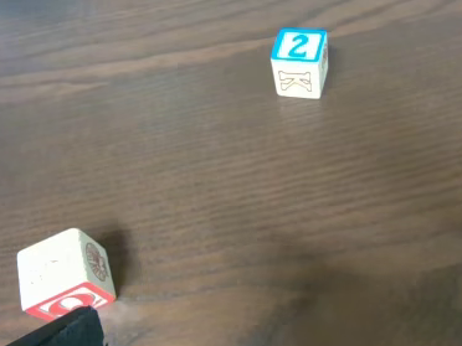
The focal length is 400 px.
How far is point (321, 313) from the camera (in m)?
0.187
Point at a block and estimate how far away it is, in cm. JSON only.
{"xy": [298, 56], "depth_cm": 23.5}
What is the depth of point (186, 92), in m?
0.273
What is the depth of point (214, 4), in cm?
32.2
